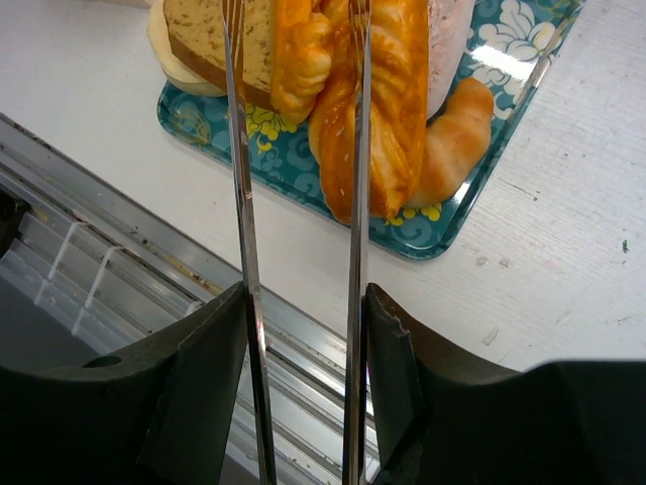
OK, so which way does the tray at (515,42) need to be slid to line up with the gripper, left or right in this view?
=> left
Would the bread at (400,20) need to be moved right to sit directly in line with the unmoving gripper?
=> no
